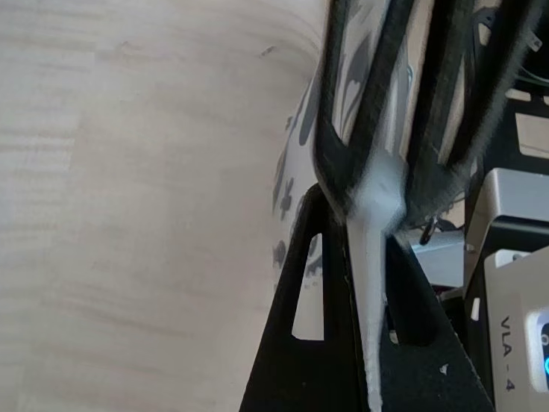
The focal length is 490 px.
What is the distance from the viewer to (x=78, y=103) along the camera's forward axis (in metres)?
0.245

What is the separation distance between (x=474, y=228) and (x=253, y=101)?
0.314m

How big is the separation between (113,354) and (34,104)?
0.127 metres

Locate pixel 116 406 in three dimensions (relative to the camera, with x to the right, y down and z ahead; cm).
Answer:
(-6.3, 8.1, 19.8)

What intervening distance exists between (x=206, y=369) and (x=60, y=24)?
0.192 metres

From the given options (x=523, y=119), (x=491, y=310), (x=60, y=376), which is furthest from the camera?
(x=523, y=119)

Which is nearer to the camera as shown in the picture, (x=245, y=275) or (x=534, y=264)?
(x=245, y=275)

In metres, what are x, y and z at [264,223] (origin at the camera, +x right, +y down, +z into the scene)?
(-0.005, 0.009, 0.239)

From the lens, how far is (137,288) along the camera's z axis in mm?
217

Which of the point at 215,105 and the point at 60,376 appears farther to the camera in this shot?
the point at 215,105

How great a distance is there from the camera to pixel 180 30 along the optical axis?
0.272 metres

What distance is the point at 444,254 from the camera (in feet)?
2.682

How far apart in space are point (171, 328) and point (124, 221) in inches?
2.14

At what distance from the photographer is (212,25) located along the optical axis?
0.278m

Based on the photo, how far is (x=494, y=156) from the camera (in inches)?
18.98

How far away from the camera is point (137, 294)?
216 mm

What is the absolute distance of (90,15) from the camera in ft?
0.869

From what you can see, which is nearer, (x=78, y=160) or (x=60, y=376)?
(x=60, y=376)

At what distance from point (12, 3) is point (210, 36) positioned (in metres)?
0.102

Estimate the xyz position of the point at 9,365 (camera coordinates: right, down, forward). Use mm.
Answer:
(-105, 64, 197)

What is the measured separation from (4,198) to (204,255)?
9.1cm

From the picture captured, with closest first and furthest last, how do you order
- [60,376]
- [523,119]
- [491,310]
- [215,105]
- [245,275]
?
[60,376] → [245,275] → [215,105] → [491,310] → [523,119]

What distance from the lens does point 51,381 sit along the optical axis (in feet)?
0.648
